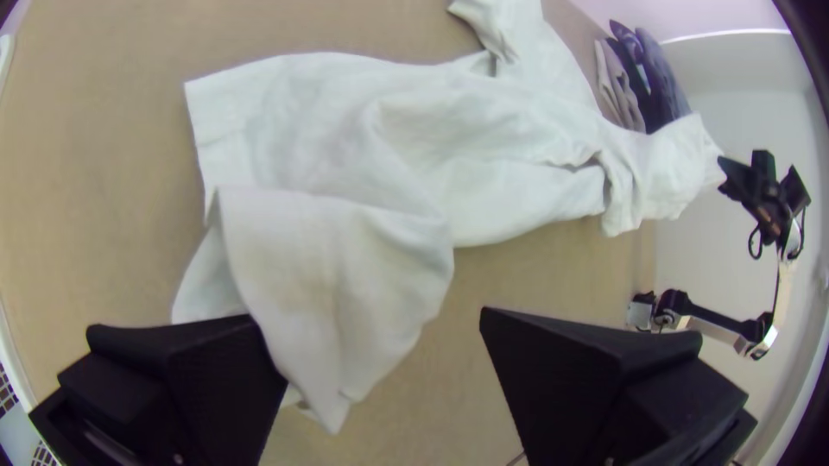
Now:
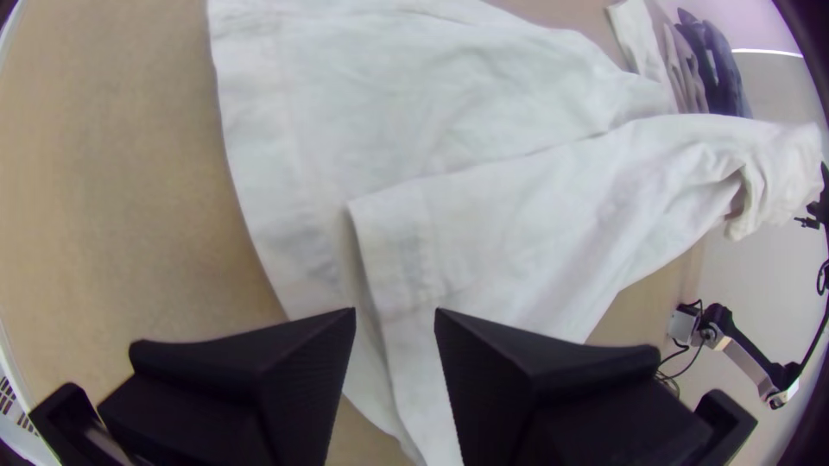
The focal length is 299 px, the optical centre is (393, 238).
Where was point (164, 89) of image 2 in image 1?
[174, 244]
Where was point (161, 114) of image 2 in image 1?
[178, 265]
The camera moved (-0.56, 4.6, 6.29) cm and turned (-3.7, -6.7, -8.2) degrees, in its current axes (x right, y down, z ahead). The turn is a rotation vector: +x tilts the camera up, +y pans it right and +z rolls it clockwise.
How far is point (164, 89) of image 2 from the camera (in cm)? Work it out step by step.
Same point in image 1: (174, 244)
Lens distortion: too large to triangulate
Depth by eye ≈ 9.5 cm
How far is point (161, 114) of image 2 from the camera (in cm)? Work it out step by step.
Same point in image 1: (178, 265)
Lens distortion: too large to triangulate
Depth by eye ≈ 9.7 cm
